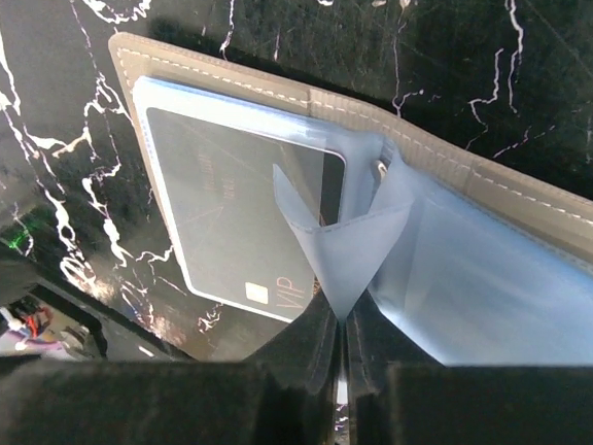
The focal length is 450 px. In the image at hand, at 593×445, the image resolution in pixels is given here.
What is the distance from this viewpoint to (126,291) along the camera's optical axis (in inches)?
10.25

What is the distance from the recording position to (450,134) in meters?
0.099

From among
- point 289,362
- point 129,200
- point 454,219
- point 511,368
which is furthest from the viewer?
point 129,200

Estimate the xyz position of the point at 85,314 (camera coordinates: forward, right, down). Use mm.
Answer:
(329, -146, 65)

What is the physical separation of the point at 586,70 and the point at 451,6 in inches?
1.10

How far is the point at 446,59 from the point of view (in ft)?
0.292

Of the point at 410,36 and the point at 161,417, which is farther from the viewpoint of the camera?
the point at 410,36

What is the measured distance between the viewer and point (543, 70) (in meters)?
0.081

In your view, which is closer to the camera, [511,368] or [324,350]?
[511,368]

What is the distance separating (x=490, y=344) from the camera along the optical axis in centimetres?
11.3

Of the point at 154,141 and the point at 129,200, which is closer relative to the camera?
the point at 154,141

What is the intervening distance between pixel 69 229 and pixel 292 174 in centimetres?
16.7

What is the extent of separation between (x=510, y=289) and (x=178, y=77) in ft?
0.333

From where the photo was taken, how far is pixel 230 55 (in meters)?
0.117

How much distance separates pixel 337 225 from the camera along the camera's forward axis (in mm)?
116

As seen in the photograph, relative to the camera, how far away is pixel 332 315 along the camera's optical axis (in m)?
0.105

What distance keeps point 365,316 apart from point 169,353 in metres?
0.238

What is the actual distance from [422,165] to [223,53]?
0.193 feet

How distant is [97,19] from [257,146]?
0.202 ft

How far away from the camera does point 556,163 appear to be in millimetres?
90

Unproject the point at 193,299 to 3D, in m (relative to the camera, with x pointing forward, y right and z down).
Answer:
(0.224, -0.050, 0.037)

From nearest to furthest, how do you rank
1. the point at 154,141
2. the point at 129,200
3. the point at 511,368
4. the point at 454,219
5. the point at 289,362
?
the point at 511,368, the point at 289,362, the point at 454,219, the point at 154,141, the point at 129,200

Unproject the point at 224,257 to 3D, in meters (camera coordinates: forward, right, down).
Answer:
(0.159, -0.024, 0.012)
